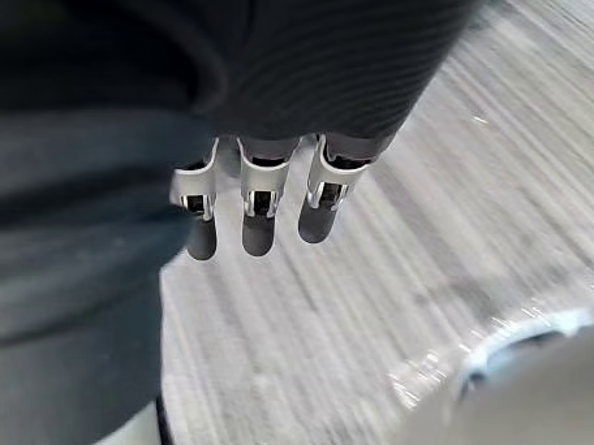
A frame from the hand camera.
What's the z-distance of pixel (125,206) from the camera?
52 mm.

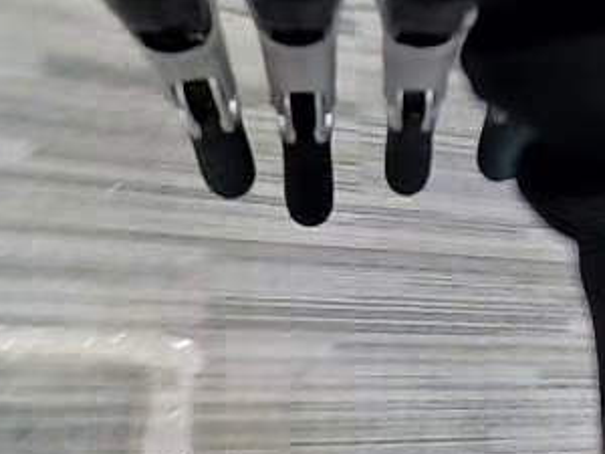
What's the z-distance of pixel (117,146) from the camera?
644 mm.

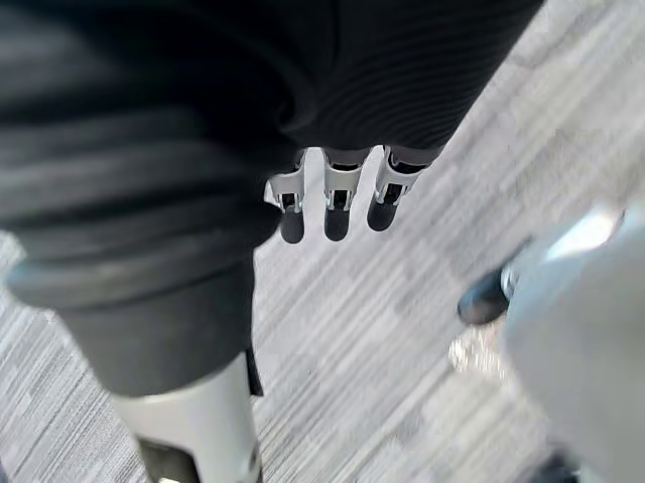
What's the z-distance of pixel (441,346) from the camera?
507 mm.

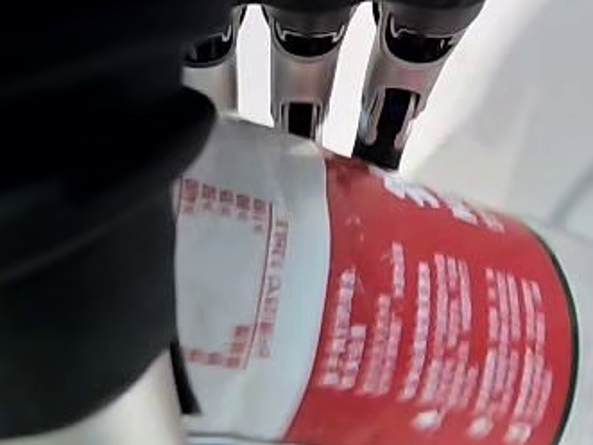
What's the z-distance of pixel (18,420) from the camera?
63 mm.

